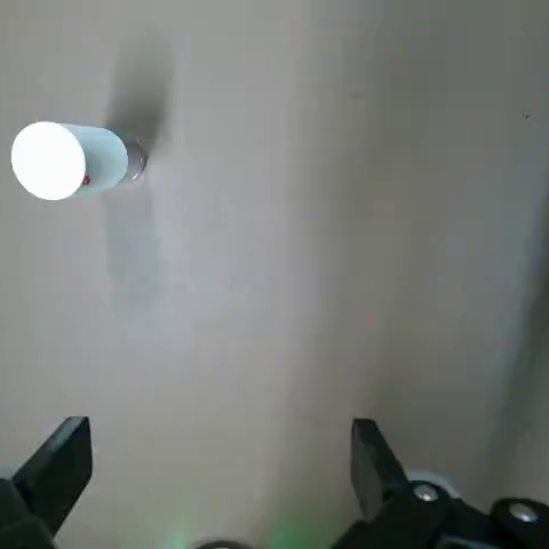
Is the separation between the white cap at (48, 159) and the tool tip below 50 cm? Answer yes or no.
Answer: yes
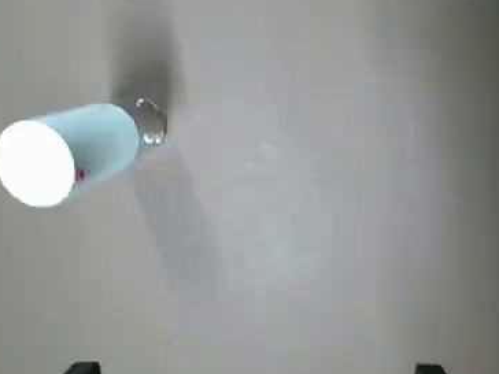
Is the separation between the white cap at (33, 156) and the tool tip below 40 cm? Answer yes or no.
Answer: yes
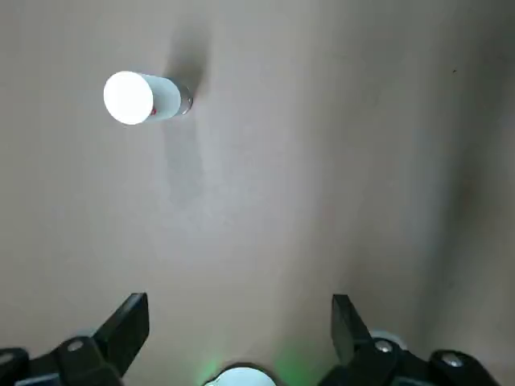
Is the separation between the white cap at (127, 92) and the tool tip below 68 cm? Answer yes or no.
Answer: yes
